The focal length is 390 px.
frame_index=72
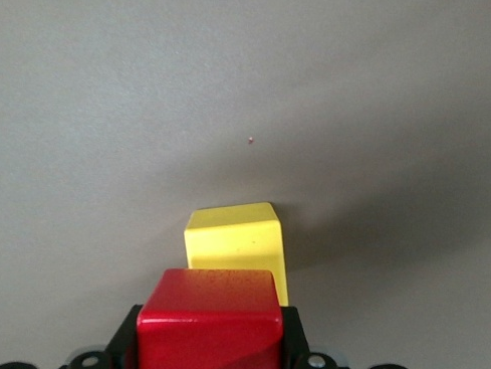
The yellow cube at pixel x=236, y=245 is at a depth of 19.9 cm.
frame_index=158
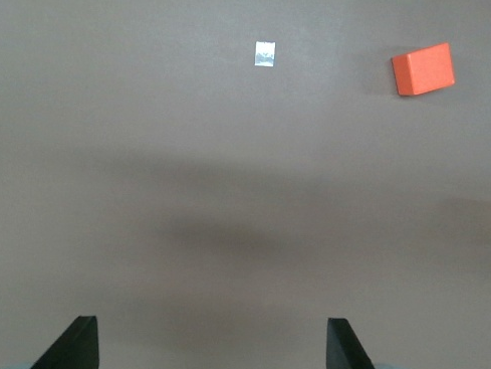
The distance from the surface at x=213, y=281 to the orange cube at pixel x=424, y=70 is 38.9 cm.
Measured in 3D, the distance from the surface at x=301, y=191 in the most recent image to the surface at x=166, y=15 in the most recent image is 28.8 cm.
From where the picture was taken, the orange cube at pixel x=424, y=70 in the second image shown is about 45.4 cm away.
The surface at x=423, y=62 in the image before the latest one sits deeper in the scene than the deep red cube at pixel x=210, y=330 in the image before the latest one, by 10.3 cm.
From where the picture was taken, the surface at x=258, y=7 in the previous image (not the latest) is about 22.8 cm away.
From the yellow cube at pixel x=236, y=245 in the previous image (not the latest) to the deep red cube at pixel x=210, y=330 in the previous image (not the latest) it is 6.8 cm.
